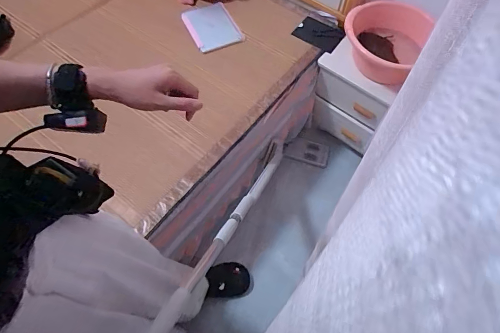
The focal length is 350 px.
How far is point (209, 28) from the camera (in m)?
1.413
